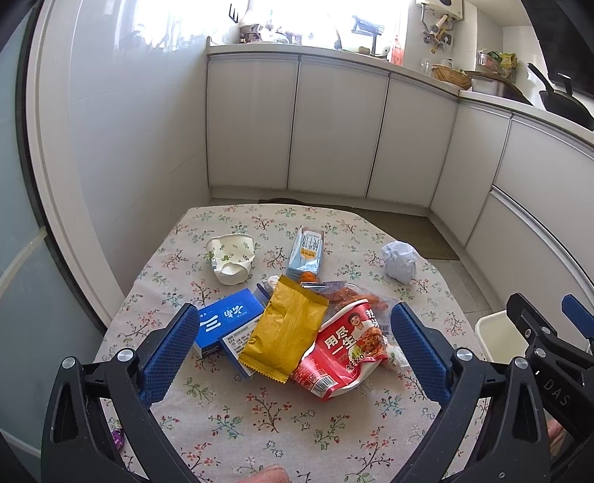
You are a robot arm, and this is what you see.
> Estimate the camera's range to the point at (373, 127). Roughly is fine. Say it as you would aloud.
ninety-four centimetres
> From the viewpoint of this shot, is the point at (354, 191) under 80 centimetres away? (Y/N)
N
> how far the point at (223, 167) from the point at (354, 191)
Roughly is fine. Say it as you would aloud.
sixty-five centimetres
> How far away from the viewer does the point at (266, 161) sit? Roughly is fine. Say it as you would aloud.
one hundred four centimetres
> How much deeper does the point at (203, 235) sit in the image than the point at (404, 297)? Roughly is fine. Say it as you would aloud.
nine centimetres
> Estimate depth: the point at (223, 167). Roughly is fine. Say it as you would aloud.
one hundred five centimetres
